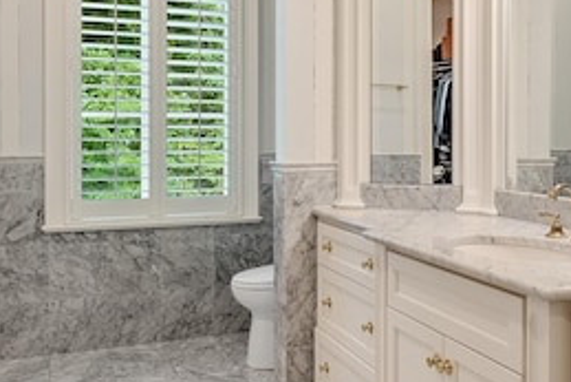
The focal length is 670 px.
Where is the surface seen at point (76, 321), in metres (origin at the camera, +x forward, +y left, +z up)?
(3.65, 1.07, -0.66)

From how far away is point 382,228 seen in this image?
2.23 m

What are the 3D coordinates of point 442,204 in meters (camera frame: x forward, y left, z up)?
(2.68, -0.63, -0.05)

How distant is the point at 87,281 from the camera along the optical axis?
144 inches

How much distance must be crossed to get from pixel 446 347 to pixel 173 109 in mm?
2345

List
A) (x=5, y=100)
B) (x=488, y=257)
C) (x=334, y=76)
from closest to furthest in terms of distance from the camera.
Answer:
(x=488, y=257), (x=334, y=76), (x=5, y=100)

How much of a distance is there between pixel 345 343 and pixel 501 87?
3.66 feet

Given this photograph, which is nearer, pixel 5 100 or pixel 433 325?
pixel 433 325

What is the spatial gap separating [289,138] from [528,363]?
1509 mm

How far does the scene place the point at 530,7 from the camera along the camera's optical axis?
2354 mm

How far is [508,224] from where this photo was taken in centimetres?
236

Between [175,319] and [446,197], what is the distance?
1.80 m

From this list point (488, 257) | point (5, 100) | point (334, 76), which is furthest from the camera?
point (5, 100)

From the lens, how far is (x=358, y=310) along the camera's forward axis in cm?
237

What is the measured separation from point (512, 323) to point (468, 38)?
4.65 feet

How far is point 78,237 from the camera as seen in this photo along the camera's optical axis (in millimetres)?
3625

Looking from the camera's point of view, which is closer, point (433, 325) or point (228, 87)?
point (433, 325)

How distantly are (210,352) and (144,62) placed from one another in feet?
5.12

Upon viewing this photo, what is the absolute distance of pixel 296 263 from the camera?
2.77m

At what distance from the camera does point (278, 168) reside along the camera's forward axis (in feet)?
9.04

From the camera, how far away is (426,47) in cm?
268

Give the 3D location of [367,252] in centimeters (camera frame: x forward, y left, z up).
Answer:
(228, -28, -20)
